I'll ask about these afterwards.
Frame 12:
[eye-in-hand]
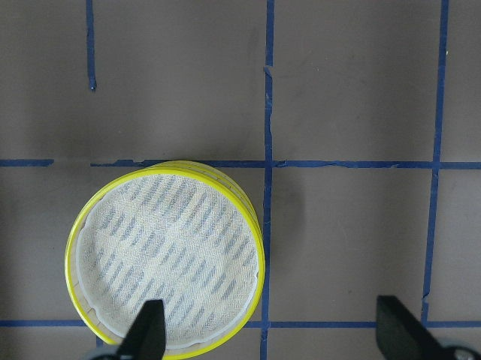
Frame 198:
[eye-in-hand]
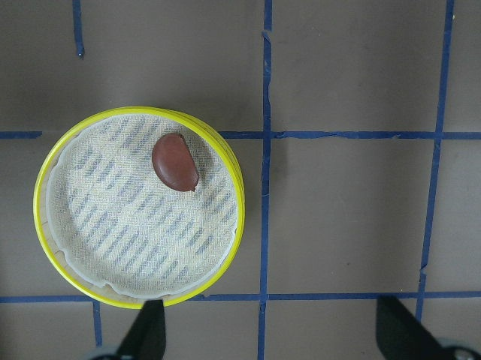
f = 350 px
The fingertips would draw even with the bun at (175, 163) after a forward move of 8.3 inches.
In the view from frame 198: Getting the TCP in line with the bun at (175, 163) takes 3.3 inches left and 2.2 inches up.
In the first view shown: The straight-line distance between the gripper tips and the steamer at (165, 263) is 11.2 inches.
